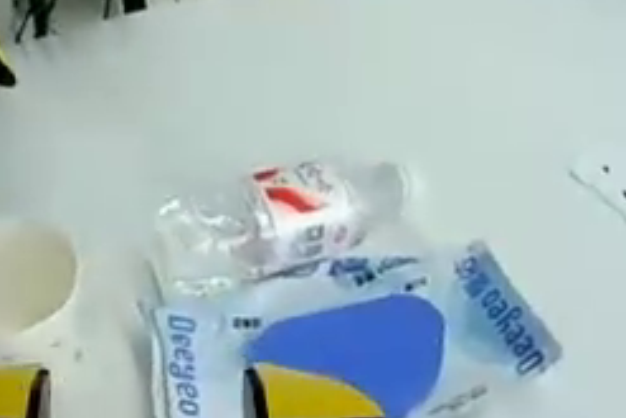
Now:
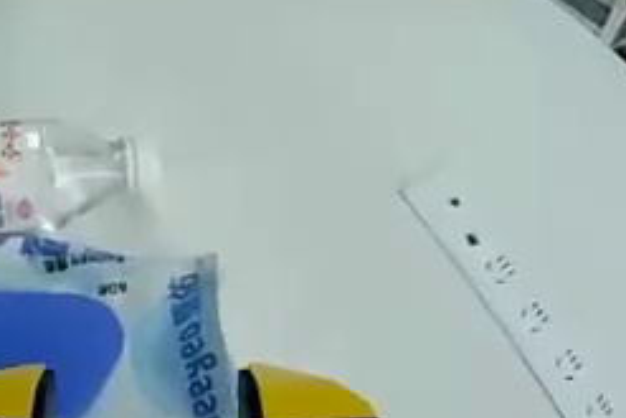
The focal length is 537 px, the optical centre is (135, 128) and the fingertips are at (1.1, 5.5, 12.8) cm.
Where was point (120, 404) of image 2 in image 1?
[455, 367]
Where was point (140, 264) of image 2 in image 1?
[427, 261]
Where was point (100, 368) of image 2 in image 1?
[434, 347]
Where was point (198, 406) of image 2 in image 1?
[517, 348]
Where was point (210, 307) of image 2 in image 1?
[498, 277]
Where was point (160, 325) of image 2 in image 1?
[461, 301]
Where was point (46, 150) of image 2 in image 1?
[344, 181]
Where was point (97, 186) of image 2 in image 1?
[380, 206]
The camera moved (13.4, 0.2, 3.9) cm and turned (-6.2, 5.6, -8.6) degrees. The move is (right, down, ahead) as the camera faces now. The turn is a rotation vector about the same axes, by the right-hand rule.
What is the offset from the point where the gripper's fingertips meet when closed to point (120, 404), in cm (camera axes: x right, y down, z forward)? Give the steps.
In image 1: (455, 367)
Lens distortion: too large to triangulate
Depth by eye ≈ 21.1 cm
Right of the camera ≈ -0.7 cm
Down from the camera ≈ 12.0 cm
From the fingertips = (right, down, depth) - fingertips = (-0.7, 12.0, 21.1) - (1.1, 5.5, 12.8) = (-1.8, 6.5, 8.3) cm
Between the fingers? no
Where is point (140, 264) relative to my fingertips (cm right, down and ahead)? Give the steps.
In image 1: (427, 261)
Lens distortion: too large to triangulate
Depth by eye ≈ 26.8 cm
Right of the camera ≈ 0.3 cm
Down from the camera ≈ 7.0 cm
From the fingertips = (right, down, depth) - fingertips = (0.3, 7.0, 26.8) - (1.1, 5.5, 12.8) = (-0.8, 1.5, 14.0) cm
Between the fingers? no
